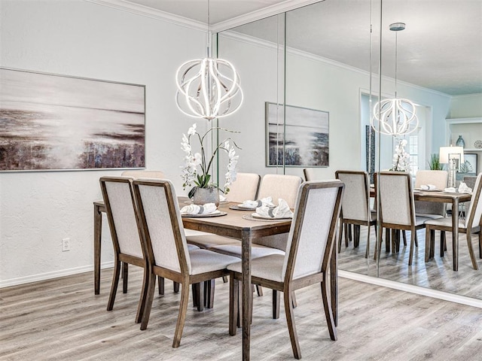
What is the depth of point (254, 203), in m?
3.27
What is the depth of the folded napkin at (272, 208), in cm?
278.3
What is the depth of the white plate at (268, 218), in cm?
275.5
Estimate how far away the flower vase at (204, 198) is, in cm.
319.7
